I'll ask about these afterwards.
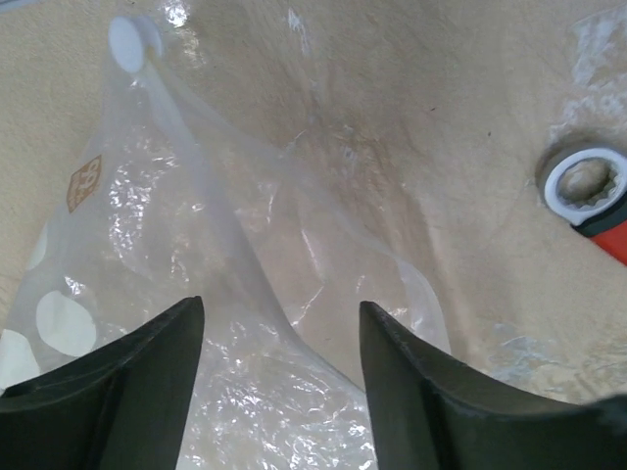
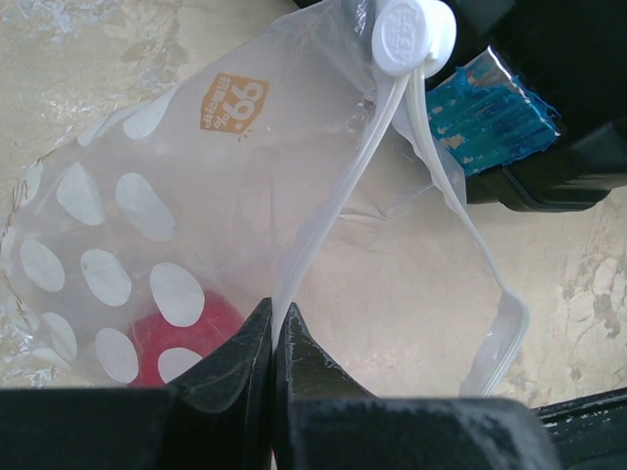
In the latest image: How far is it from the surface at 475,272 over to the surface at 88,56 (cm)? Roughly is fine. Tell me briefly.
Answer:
37 cm
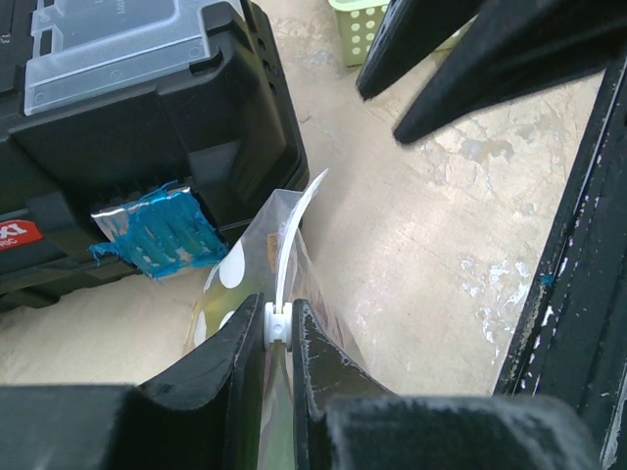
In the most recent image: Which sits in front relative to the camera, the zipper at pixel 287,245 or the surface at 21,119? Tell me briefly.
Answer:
Should be the zipper at pixel 287,245.
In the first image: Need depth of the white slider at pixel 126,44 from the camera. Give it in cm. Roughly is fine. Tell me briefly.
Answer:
17 cm, roughly.
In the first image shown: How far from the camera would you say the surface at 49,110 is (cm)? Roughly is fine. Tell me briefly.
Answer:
The surface at 49,110 sits about 18 cm away.
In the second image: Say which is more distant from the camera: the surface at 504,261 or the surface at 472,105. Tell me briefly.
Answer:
The surface at 504,261, by depth.
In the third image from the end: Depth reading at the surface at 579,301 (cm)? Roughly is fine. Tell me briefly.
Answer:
20 cm from the camera.
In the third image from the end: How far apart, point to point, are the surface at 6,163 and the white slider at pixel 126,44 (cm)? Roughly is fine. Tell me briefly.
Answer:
About 9 cm.
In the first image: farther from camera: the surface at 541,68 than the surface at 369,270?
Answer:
No.
